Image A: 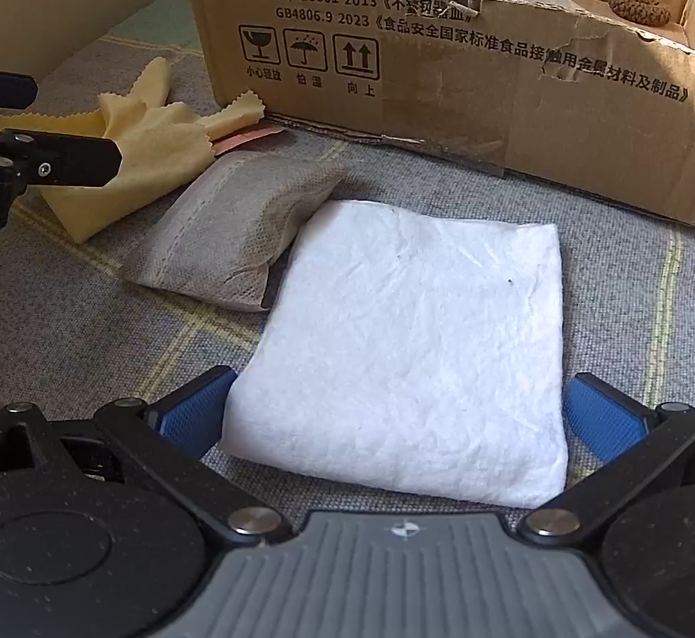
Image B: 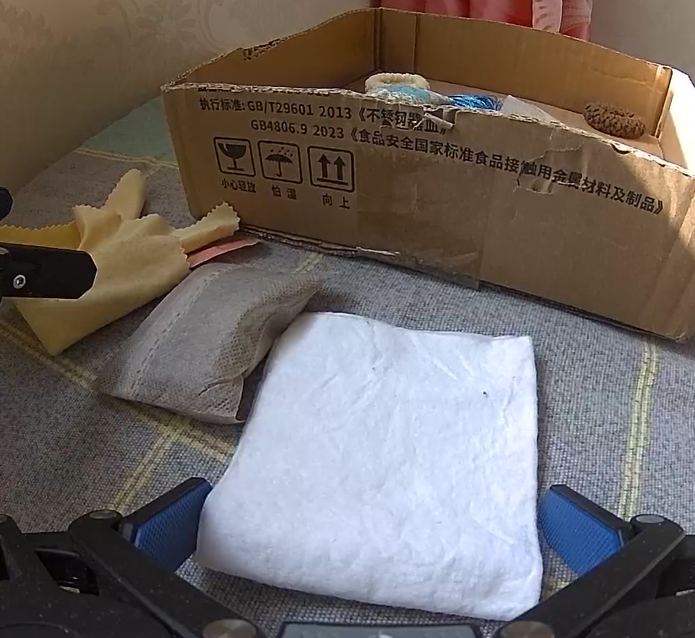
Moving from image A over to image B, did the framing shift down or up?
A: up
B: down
A
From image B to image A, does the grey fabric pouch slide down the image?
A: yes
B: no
B
